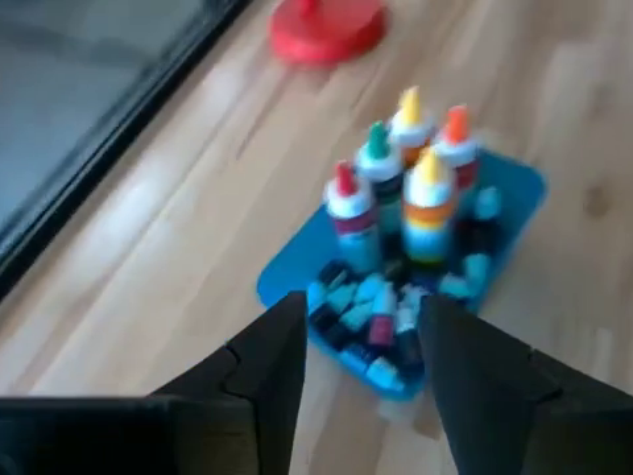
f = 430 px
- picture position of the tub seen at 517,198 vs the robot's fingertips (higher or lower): Higher.
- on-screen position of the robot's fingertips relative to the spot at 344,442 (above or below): Above.
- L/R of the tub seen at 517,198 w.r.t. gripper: Right.
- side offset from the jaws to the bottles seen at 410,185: Right: 4 centimetres.
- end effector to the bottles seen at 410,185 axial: 18 centimetres.
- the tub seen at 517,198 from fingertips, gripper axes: Right: 12 centimetres, down: 2 centimetres and forward: 21 centimetres.
